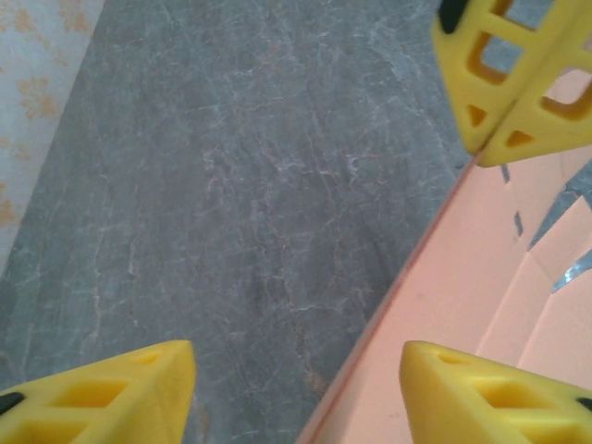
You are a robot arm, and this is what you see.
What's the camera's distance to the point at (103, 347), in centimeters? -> 33.9 centimeters
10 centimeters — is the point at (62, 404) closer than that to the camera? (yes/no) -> Yes
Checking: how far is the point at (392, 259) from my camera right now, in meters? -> 0.327 meters
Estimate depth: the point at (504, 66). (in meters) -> 0.366 meters
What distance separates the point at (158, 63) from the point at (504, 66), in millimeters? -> 407 millimeters
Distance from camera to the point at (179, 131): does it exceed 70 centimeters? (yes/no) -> No
